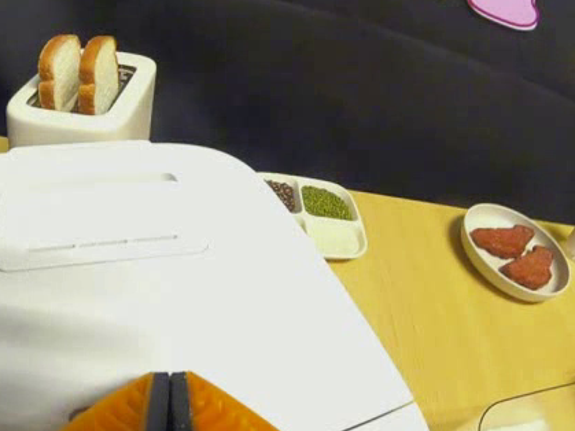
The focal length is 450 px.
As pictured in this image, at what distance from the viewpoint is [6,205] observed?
206 millimetres

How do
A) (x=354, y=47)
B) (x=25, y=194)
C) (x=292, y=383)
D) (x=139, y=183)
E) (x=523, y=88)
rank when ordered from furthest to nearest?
1. (x=523, y=88)
2. (x=354, y=47)
3. (x=139, y=183)
4. (x=25, y=194)
5. (x=292, y=383)

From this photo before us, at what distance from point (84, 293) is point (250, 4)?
0.478 metres

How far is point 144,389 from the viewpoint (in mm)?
133

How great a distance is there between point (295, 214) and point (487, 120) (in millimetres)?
405

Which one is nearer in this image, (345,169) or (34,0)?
(34,0)

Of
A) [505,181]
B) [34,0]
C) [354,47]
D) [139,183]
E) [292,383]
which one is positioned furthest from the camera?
[505,181]

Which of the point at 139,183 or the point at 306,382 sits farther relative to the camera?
the point at 139,183

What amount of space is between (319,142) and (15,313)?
55.6 centimetres

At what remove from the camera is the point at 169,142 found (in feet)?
2.018

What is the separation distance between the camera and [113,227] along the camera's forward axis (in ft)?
0.713

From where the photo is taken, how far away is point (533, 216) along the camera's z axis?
2.821 feet

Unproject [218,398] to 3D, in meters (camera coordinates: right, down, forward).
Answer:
(-0.019, 0.069, 0.133)

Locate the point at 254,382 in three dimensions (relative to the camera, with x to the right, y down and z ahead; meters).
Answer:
(-0.010, 0.076, 0.166)

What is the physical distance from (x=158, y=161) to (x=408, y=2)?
0.474m

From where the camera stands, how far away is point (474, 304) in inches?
20.73

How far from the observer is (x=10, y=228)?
0.636ft

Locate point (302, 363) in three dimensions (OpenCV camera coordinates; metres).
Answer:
(0.010, 0.071, 0.179)

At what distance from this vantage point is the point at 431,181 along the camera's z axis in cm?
74.6

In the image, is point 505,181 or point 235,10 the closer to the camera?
point 235,10

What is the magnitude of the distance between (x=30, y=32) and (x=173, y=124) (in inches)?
9.99

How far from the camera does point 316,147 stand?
664 mm

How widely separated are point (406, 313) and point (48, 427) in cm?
42.3
